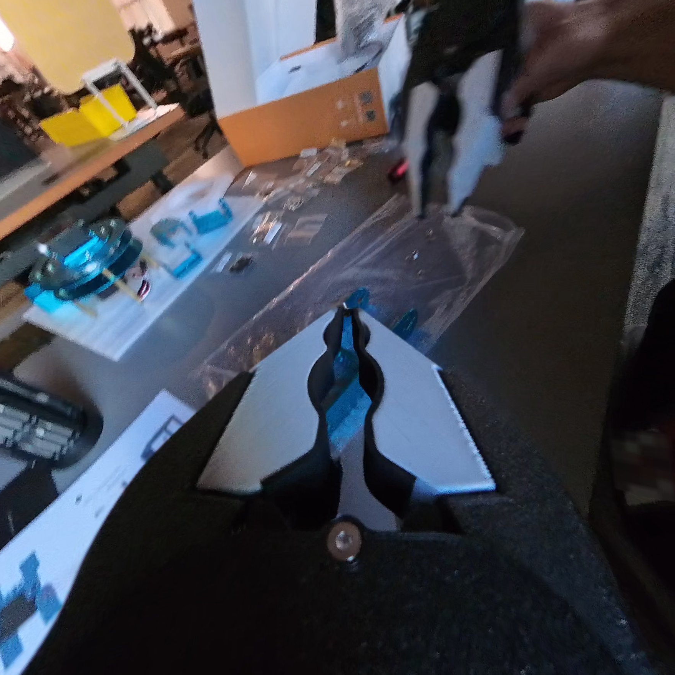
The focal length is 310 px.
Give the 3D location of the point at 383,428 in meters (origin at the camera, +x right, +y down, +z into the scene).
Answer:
(0.012, 0.022, 0.076)

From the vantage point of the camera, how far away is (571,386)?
193 mm

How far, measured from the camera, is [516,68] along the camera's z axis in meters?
0.198

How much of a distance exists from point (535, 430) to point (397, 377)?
0.480 feet

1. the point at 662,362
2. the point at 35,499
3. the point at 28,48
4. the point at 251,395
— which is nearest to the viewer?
the point at 251,395

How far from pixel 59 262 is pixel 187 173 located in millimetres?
3411

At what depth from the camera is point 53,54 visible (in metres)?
0.944

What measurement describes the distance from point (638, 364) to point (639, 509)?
11.7 centimetres

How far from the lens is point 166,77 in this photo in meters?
3.041

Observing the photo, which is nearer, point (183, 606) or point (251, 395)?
point (183, 606)

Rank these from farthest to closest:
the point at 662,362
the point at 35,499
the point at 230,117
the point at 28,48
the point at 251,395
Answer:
the point at 28,48
the point at 230,117
the point at 35,499
the point at 662,362
the point at 251,395

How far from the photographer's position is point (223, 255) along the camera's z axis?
42.3 centimetres

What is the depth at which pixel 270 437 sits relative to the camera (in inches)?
2.93

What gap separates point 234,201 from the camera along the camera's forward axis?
1.694 ft

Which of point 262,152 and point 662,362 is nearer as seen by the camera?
point 662,362

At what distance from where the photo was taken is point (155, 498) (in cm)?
6.2

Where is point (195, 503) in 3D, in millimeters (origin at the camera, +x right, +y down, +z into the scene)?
(-28, 33, 62)

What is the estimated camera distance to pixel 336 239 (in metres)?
0.369

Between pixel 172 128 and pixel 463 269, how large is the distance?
222.18 inches

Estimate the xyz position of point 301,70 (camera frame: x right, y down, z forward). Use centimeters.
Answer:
(-7.4, -56.5, 66.4)

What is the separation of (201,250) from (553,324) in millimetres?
432

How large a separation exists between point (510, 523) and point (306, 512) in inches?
6.56

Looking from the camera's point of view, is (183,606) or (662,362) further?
(662,362)
